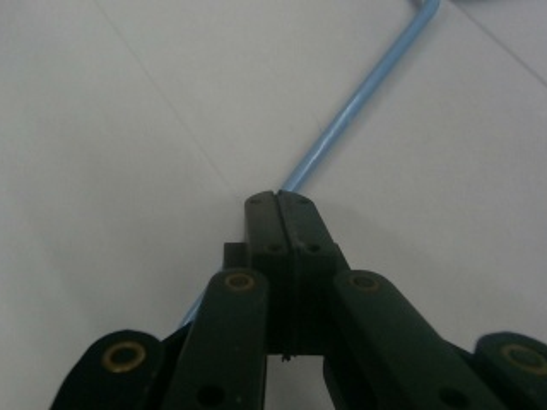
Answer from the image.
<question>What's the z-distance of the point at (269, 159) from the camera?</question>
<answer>Estimated at 0.118 m.</answer>
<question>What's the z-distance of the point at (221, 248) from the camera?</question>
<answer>Estimated at 0.114 m.</answer>
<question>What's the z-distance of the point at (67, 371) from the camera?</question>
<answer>Estimated at 0.113 m.</answer>
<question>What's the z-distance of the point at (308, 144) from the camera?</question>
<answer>Estimated at 0.118 m.</answer>
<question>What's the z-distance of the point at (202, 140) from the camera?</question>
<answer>Estimated at 0.122 m.</answer>
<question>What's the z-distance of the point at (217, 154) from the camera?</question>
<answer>Estimated at 0.120 m.</answer>
